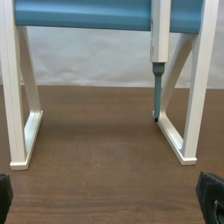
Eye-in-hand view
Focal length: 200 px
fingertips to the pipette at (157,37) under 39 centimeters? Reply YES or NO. YES
